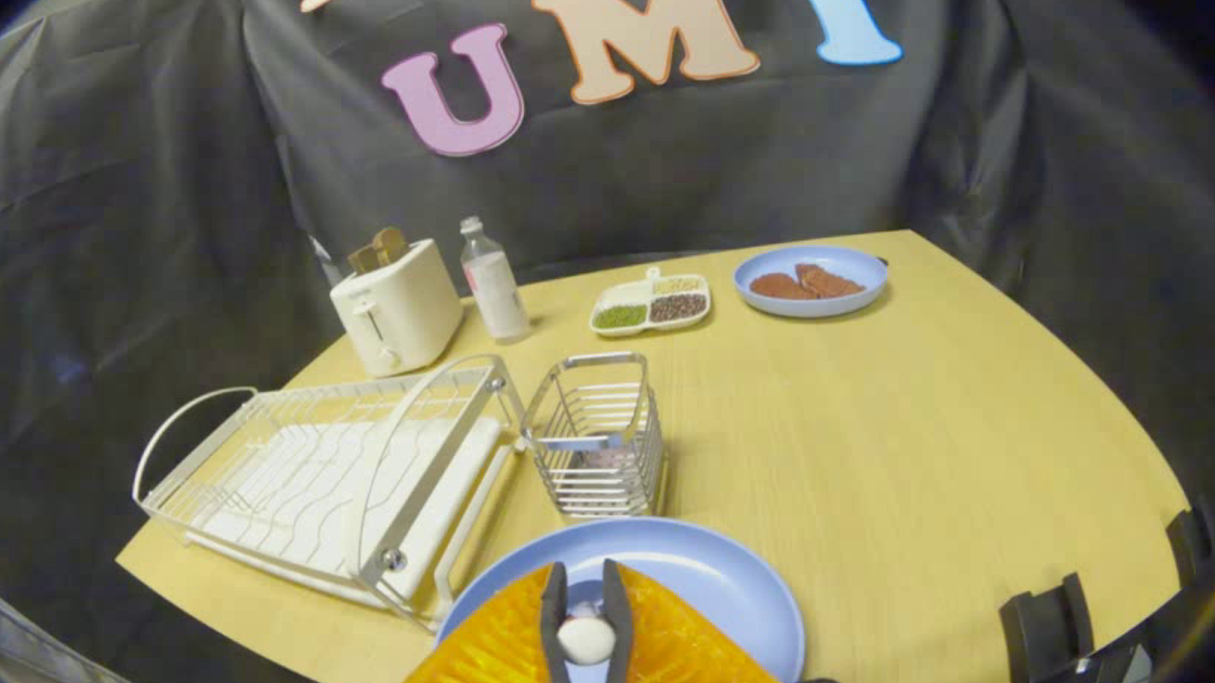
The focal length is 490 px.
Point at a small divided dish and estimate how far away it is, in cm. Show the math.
Location: (660, 291)
Edge pixels: (593, 308), (709, 291)
Apparent size = √((709 − 593)² + (308 − 291)²) = 117 px
Physical size ≈ 16.8 cm
Depth = focal length × physical size ÷ apparent size = 490 × 16.8 ÷ 117 = 70.4 cm
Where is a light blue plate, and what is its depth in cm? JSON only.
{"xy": [846, 262], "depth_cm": 61.6}
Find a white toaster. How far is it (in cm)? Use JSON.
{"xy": [396, 303], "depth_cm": 64.3}
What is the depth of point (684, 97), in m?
0.732
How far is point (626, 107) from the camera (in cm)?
77.0
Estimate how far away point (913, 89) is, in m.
0.572
